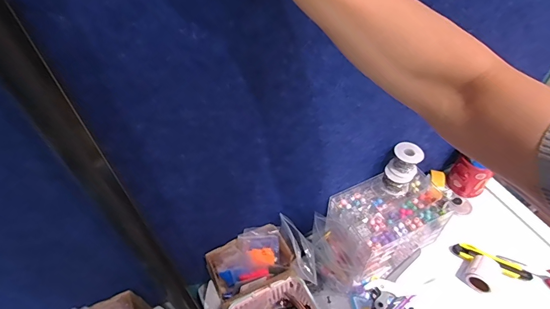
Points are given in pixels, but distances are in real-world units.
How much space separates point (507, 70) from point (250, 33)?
25.3 centimetres

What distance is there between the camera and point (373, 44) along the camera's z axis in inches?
12.68

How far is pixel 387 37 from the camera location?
315mm

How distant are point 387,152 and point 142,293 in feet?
1.80

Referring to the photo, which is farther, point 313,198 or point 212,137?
point 313,198

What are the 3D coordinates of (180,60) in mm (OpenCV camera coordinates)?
(-100, -100, 386)

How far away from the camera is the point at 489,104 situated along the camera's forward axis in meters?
0.30

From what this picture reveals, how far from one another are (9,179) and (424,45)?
0.43 metres

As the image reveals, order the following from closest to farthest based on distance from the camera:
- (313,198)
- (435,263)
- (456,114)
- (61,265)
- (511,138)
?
(511,138) → (456,114) → (61,265) → (313,198) → (435,263)

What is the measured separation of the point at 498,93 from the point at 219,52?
0.898ft

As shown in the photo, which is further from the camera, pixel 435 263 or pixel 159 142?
pixel 435 263

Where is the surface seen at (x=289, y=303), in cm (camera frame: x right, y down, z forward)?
(3.0, 29.9, 72.6)

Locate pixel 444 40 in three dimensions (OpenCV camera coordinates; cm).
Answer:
(14.3, -9.6, 30.6)

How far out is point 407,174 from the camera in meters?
0.73

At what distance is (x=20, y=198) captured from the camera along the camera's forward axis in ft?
1.33

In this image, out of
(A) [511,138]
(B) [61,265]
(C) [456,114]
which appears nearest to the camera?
(A) [511,138]

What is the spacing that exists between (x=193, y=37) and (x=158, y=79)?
0.193 ft

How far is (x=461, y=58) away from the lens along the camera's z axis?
1.009 feet

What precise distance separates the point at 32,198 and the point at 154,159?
13.9 cm

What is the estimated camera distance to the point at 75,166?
36.1cm

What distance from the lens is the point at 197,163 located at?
1.670 ft

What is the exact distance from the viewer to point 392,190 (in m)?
0.74

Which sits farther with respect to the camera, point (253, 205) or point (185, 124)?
point (253, 205)
